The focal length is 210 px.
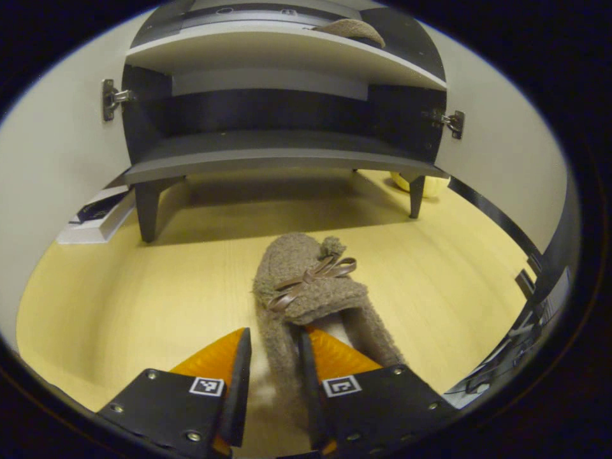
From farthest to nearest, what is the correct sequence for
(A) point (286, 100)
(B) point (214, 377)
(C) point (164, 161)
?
(A) point (286, 100) > (C) point (164, 161) > (B) point (214, 377)

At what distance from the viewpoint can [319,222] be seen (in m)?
0.329

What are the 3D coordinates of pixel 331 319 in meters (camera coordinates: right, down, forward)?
(0.029, 0.103, 0.189)

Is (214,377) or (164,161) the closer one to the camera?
(214,377)

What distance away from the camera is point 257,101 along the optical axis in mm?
357

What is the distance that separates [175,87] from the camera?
0.264 meters

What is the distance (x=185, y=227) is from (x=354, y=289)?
0.268 metres

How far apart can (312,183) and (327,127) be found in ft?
0.568

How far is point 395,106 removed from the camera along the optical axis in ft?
1.141

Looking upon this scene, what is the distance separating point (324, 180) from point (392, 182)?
0.211 m

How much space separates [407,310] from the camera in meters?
0.208

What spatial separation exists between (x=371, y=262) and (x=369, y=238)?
2.24 inches

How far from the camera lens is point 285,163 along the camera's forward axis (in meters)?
0.221

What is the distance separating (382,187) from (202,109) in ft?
1.537

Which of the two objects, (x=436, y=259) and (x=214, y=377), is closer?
(x=214, y=377)

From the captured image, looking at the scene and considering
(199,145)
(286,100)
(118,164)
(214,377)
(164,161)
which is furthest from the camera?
(286,100)

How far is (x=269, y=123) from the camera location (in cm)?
40.1

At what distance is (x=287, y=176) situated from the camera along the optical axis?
46.8 cm

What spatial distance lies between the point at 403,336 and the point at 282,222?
253 millimetres

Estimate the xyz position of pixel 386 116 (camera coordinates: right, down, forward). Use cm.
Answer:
(20.6, -29.8, 38.8)

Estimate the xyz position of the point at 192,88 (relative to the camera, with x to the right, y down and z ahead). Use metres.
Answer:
(-0.217, -0.347, 0.284)

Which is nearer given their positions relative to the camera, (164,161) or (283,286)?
(283,286)

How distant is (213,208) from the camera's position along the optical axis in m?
0.329
